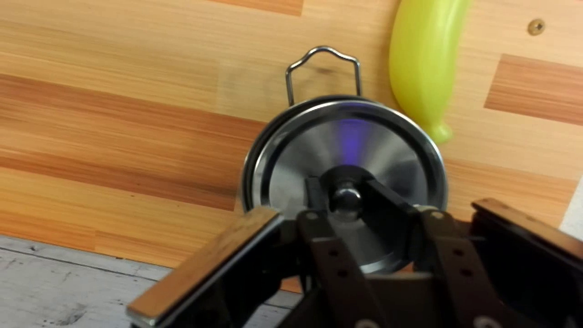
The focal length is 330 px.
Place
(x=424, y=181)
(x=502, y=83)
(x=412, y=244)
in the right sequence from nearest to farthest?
1. (x=412, y=244)
2. (x=424, y=181)
3. (x=502, y=83)

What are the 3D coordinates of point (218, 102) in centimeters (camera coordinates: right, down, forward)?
(-4.4, -3.8, 20.6)

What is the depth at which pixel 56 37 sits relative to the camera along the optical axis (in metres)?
0.202

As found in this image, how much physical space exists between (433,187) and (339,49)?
0.304ft

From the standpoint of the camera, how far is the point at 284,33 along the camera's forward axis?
19.2cm

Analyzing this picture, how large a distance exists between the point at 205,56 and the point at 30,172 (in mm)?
147

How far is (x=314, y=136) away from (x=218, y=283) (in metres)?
0.096

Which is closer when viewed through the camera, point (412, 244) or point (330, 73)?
point (412, 244)

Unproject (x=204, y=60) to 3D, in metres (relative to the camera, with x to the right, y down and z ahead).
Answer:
(-0.051, -0.062, 0.199)

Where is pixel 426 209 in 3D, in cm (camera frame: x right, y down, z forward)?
(5.3, 1.8, 13.1)

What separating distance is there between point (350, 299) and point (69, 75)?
0.218 meters

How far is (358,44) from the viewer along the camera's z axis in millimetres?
190

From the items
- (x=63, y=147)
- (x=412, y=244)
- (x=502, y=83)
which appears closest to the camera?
(x=412, y=244)

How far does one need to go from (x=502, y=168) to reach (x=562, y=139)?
36mm

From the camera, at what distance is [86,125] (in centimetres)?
21.5

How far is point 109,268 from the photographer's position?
0.220 metres

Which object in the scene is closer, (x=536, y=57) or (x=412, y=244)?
(x=412, y=244)

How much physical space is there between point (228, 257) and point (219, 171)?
12.3cm

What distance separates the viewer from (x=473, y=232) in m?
0.117

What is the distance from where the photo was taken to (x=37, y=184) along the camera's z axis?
0.749ft

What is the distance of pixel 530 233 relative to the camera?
10.7cm

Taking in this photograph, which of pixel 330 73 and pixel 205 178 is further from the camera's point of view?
pixel 205 178

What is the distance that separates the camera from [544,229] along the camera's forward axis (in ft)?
0.357
